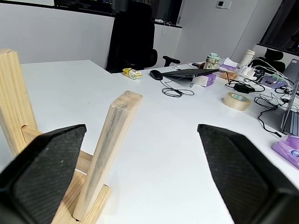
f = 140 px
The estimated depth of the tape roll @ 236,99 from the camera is 0.660 metres.
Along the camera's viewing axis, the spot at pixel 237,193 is 0.062 metres out.
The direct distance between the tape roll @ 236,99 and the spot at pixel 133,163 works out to 0.586 metres.
